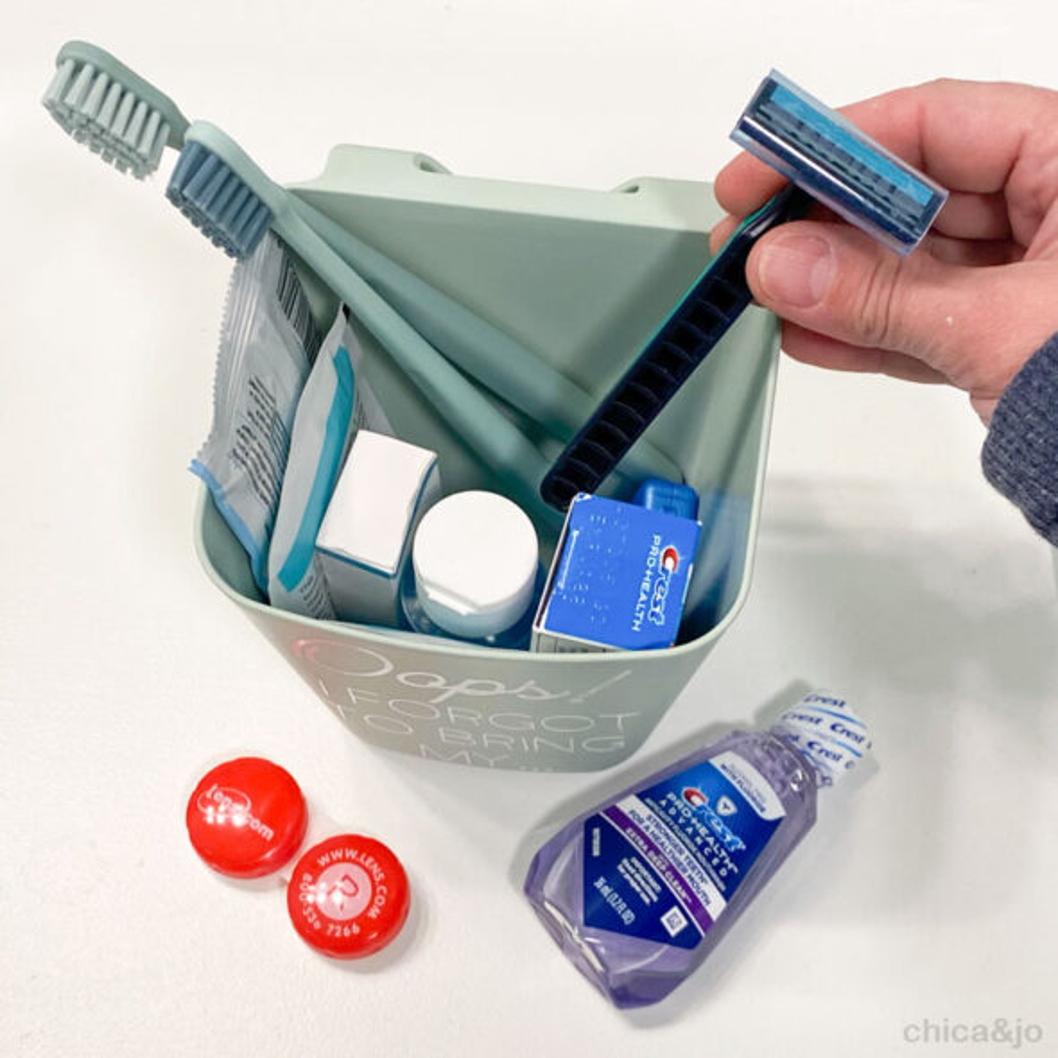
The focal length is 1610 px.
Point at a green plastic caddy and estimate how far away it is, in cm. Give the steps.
Position in the image: (589, 336)
Edge pixels: (481, 766), (567, 190)
Span in pixels = sqrt((567 - 481)^2 + (766 - 190)^2) = 582 px
True span: about 13.8 cm
Distance = focal length * true span / span in pixels = 1610 * 13.8 / 582 = 38.2 cm
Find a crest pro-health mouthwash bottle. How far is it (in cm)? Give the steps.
Position in the image: (687, 849)
Edge pixels: (565, 953), (852, 712)
Span in pixels = sqrt((852 - 565)^2 + (953 - 712)^2) = 375 px
True span: about 9.2 cm
Distance = focal length * true span / span in pixels = 1610 * 9.2 / 375 = 39.5 cm
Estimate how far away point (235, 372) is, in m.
0.356
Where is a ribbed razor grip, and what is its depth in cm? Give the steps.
Position in the image: (666, 359)
Edge pixels: (555, 506), (798, 190)
Span in pixels = sqrt((798 - 555)^2 + (506 - 190)^2) = 399 px
True span: about 9.0 cm
Distance = focal length * true span / span in pixels = 1610 * 9.0 / 399 = 36.3 cm
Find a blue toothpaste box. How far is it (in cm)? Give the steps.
Position in the image: (615, 580)
Edge pixels: (551, 651), (673, 515)
Span in pixels = sqrt((673 - 551)^2 + (651 - 515)^2) = 183 px
True span: about 4.0 cm
Distance = focal length * true span / span in pixels = 1610 * 4.0 / 183 = 35.2 cm
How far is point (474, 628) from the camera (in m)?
0.367
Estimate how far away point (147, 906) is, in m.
0.416
